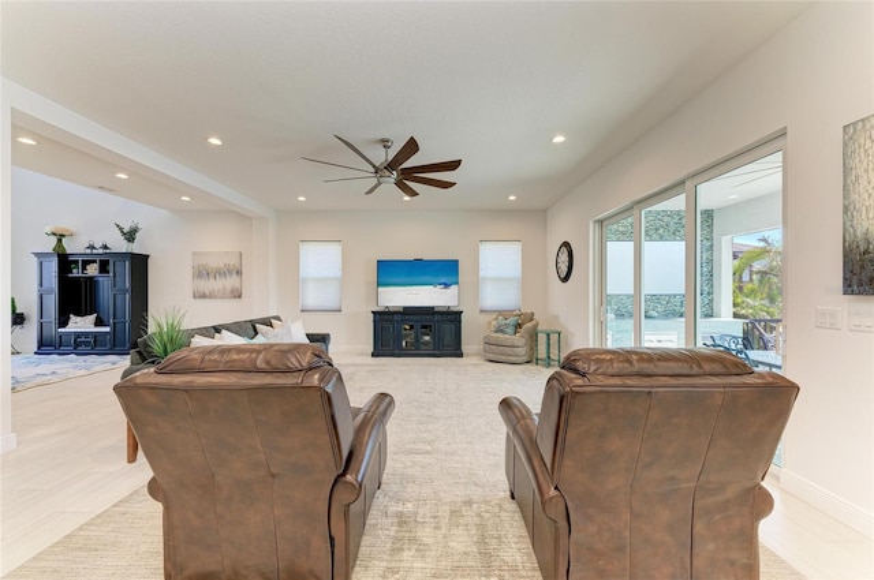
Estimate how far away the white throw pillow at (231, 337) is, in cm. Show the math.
Edge pixels: (220, 332), (247, 343)
Actual span ≈ 25.3 cm
Span in pixels = √((247 - 220)² + (343 - 332)²) = 29 px
Focal length ≈ 360 px
Depth = focal length × actual span / span in pixels = 360 × 25.3 / 29 = 314.1 cm
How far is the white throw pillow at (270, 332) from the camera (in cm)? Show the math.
Edge pixels: (254, 338), (283, 341)
Actual span ≈ 33.5 cm
Span in pixels = √((283 - 254)² + (341 - 338)²) = 29 px
Depth = focal length × actual span / span in pixels = 360 × 33.5 / 29 = 415.9 cm
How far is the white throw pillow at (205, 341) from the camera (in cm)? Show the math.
Edge pixels: (189, 344), (225, 343)
Actual span ≈ 28.1 cm
Span in pixels = √((225 - 189)² + (344 - 343)²) = 36 px
Depth = focal length × actual span / span in pixels = 360 × 28.1 / 36 = 281.0 cm
